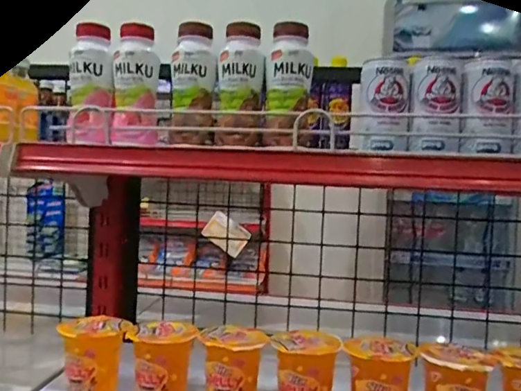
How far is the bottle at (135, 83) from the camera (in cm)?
60.1
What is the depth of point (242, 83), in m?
0.55
